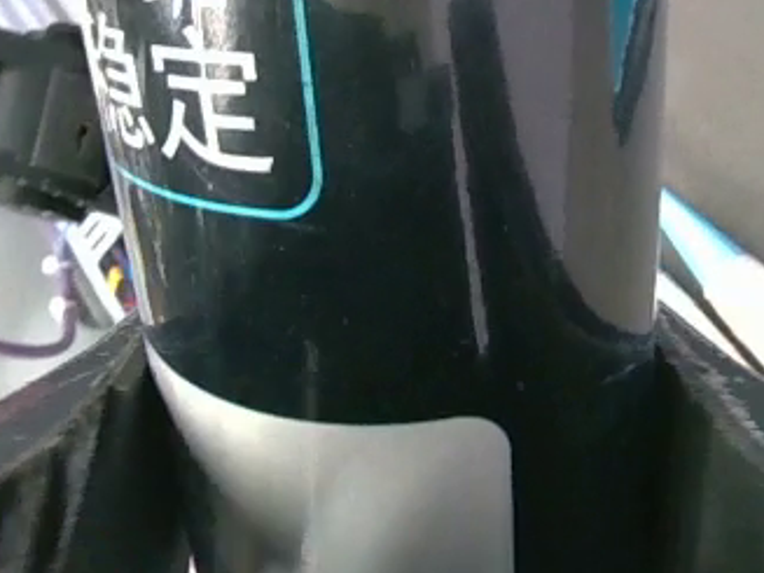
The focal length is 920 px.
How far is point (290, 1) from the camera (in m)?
0.078
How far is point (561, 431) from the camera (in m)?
0.099
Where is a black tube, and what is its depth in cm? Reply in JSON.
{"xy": [382, 92], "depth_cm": 8.1}
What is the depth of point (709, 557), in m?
0.099
